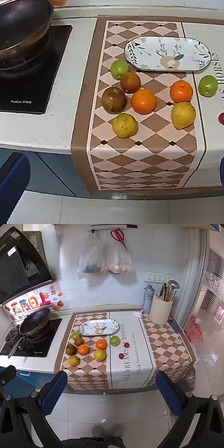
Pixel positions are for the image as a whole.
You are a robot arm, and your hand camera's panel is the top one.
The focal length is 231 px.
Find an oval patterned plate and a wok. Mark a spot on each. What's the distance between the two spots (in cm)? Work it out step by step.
Oval patterned plate: at (201, 49), depth: about 73.4 cm
Wok: at (11, 30), depth: about 75.3 cm
Offset in the image plane: about 67.1 cm
Depth offset = 75.3 - 73.4 = 1.9 cm
Straight-line distance = sqrt(offset in the image plane^2 + depth offset^2) = sqrt(67.1^2 + 1.9^2) = 67.1 cm
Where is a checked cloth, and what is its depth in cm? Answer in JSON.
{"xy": [145, 154], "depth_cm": 54.1}
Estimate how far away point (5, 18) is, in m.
0.747
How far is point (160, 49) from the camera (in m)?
0.752
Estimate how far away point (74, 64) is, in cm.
73.0
